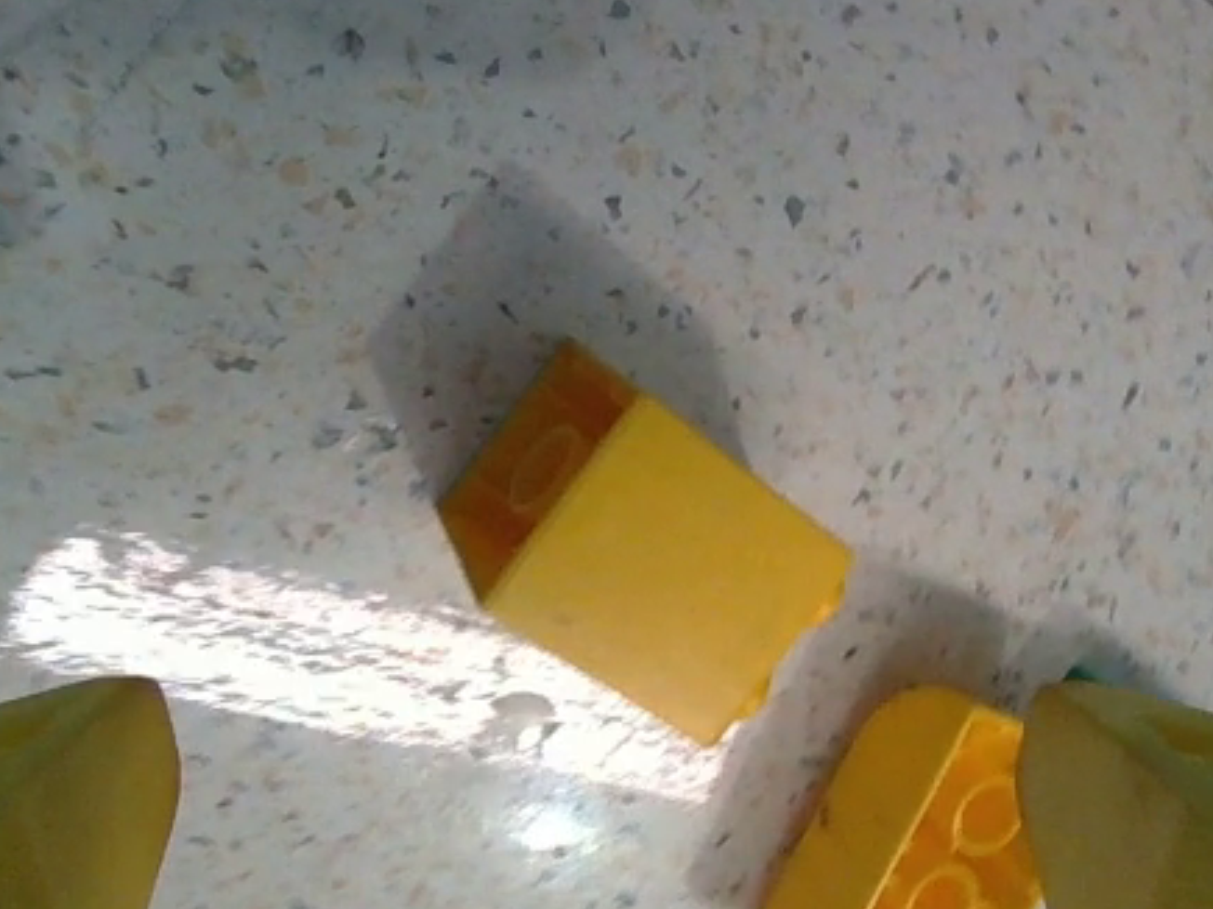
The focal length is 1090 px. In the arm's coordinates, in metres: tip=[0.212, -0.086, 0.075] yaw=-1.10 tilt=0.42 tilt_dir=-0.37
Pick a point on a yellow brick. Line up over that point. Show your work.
Yellow brick: pixel (648, 561)
Going straight down, the gripper lands at: (499, 583)
Gap right in the picture ≈ 0.017 m
Gap up in the picture ≈ 0.001 m
Picture right, in the arm's axes = (cos(yaw), sin(yaw)) = (cos(-1.10), sin(-1.10)) = (0.454, -0.891)
Picture up, in the arm's axes = (-sin(yaw), cos(yaw)) = (0.891, 0.454)
Move = gap right × picture right + gap up × picture up = 0.017 × (0.454, -0.891) + 0.001 × (0.891, 0.454) = (0.009, -0.015) m
Target = tip + move = (0.212, -0.086) + (0.009, -0.015) = (0.221, -0.101) m
Distance to move = √(0.009² + (-0.015)²) = 0.017 m
Lined up before the move (within 0.02 m)? 0.017 < 0.02, so yes
